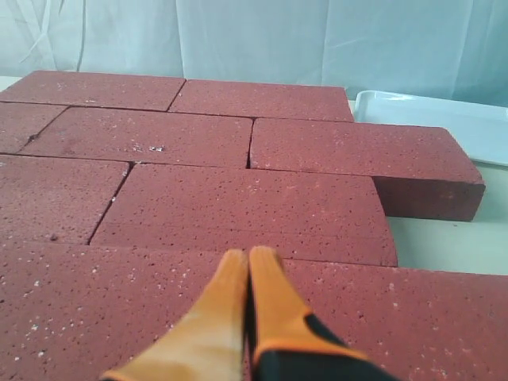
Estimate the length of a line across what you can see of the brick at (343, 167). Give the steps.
Real size ≈ 23.4 cm
Endpoints: (251, 162), (480, 176)
Size in the image = √((480 − 251)² + (176 − 162)²) = 229 px
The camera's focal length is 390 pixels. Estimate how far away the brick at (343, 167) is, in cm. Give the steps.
Depth = focal length × real size ÷ size in the image = 390 × 23.4 ÷ 229 = 39.9 cm
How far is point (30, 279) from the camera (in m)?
0.27
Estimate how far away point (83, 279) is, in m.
0.28
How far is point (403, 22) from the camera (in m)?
0.62
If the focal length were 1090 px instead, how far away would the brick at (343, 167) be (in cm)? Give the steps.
Depth = focal length × real size ÷ size in the image = 1090 × 23.4 ÷ 229 = 111.4 cm
